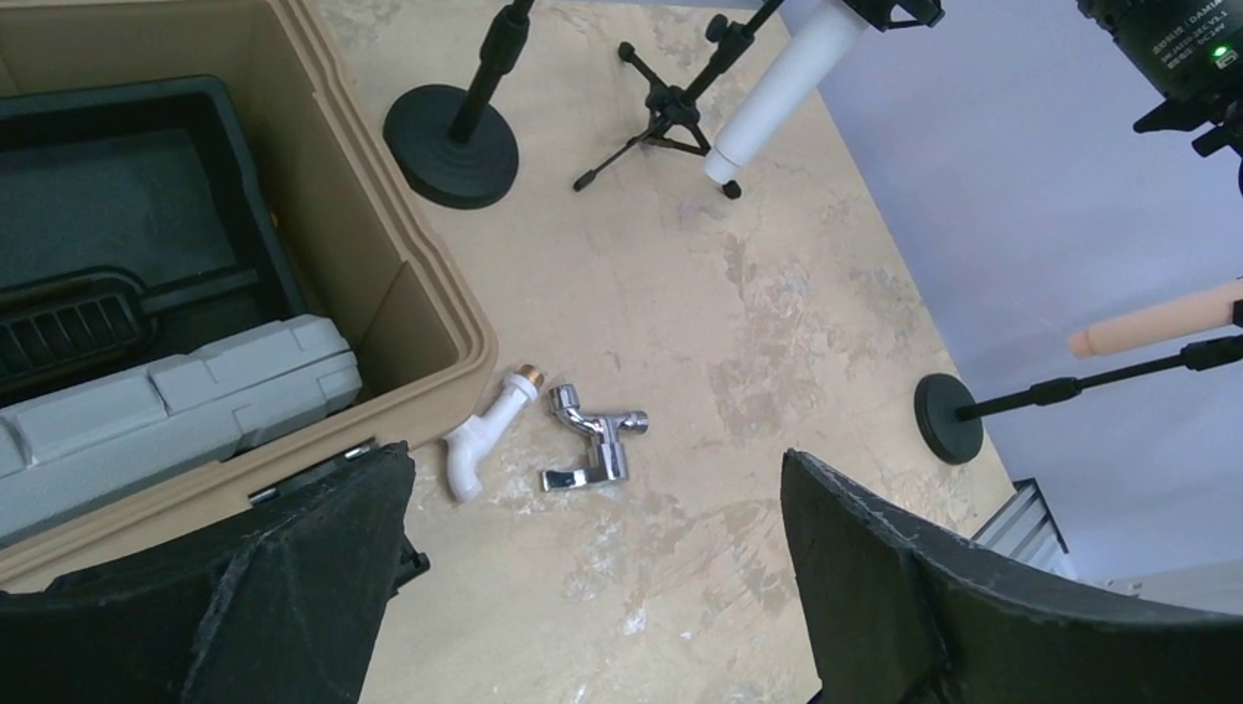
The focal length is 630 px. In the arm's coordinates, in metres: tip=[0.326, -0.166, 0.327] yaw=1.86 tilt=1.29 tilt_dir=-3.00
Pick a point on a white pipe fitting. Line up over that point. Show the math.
White pipe fitting: pixel (472, 440)
Going straight down, the gripper lands at: (380, 567)
Offset right in the image ~ 0.043 m
Offset up in the image ~ 0.083 m
Image right, in the arm's axes = (cos(yaw), sin(yaw)) = (cos(1.86), sin(1.86)) = (-0.285, 0.958)
Image up, in the arm's axes = (-sin(yaw), cos(yaw)) = (-0.958, -0.285)
Move = offset right * image right + offset up * image up = 0.043 * (-0.285, 0.958) + 0.083 * (-0.958, -0.285) = (-0.092, 0.018) m
Target = tip + move = (0.326, -0.166) + (-0.092, 0.018) = (0.234, -0.148) m
Length of the move = sqrt((-0.092)**2 + 0.018**2) = 0.094 m
Lined up before moving (within 0.02 m)? 0.094 >= 0.02, so no
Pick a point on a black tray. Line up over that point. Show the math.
Black tray: pixel (131, 198)
Going straight down, the gripper lands at: (380, 567)
Offset right in the image ~ -0.167 m
Offset up in the image ~ 0.172 m
Image right, in the arm's axes = (cos(yaw), sin(yaw)) = (cos(1.86), sin(1.86)) = (-0.285, 0.958)
Image up, in the arm's axes = (-sin(yaw), cos(yaw)) = (-0.958, -0.285)
Move = offset right * image right + offset up * image up = -0.167 * (-0.285, 0.958) + 0.172 * (-0.958, -0.285) = (-0.117, -0.209) m
Target = tip + move = (0.326, -0.166) + (-0.117, -0.209) = (0.209, -0.375) m
Length of the move = sqrt((-0.117)**2 + (-0.209)**2) = 0.240 m
Lined up before moving (within 0.02 m)? 0.240 >= 0.02, so no
